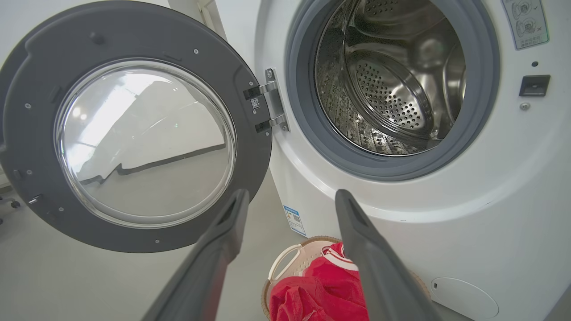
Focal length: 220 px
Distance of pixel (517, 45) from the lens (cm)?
about 19.9 centimeters
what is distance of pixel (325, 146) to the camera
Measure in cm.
about 45.5 centimeters
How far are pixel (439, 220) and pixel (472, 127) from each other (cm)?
about 15.5 centimeters
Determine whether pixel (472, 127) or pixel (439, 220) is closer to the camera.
pixel (472, 127)
